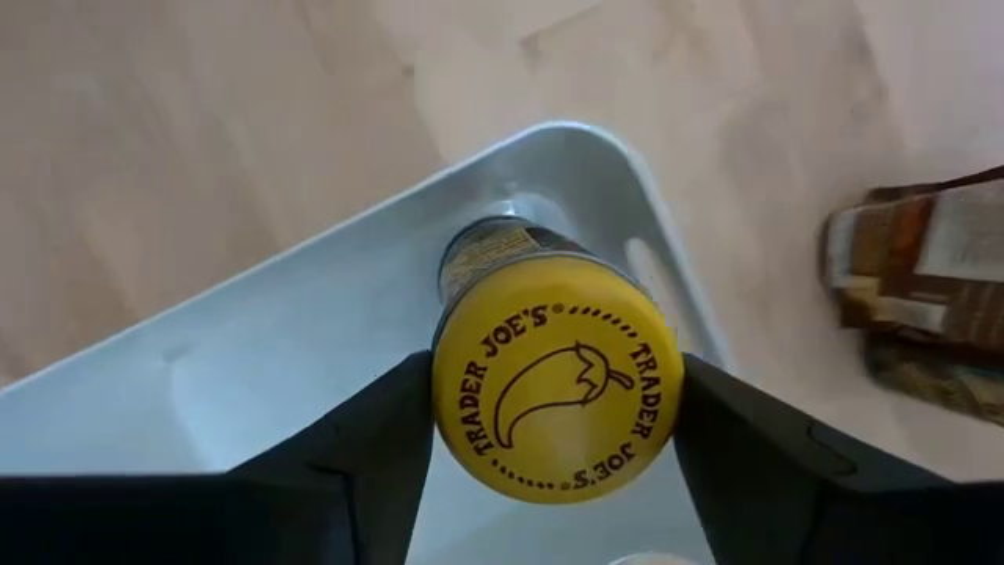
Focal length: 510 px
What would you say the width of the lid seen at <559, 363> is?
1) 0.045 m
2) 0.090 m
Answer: 1)
